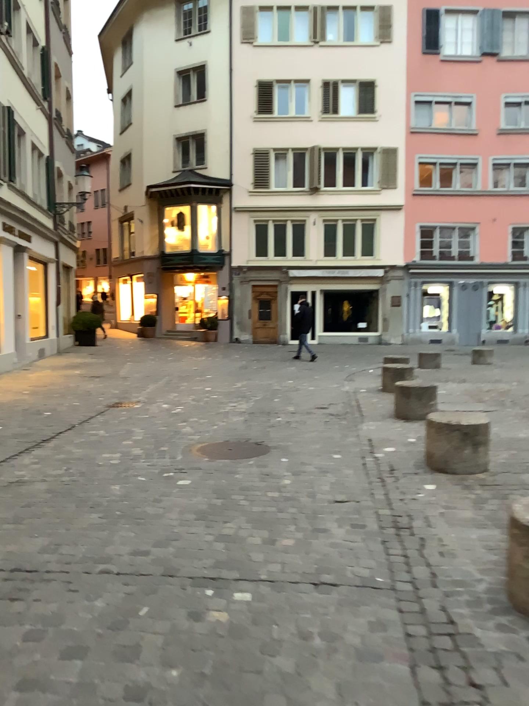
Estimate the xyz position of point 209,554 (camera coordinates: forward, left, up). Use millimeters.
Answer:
(3062, 284, -1099)

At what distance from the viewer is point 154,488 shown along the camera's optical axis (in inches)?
164

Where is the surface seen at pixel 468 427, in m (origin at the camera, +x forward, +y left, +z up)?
(4.71, -1.66, -0.66)

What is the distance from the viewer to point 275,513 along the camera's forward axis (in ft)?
12.1

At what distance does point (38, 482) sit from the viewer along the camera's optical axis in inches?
170

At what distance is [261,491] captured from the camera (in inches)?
163

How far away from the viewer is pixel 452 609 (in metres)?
2.53

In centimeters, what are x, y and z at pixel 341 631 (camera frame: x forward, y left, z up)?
(236, -32, -116)

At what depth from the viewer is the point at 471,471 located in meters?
4.55

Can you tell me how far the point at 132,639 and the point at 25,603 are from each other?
0.60 meters

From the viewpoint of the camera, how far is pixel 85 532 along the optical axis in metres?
3.35

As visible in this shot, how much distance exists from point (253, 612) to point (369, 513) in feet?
4.67

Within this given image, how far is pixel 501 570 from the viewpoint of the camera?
2.86 meters

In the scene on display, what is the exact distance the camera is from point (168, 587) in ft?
8.83

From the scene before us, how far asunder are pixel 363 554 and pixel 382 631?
0.73 m
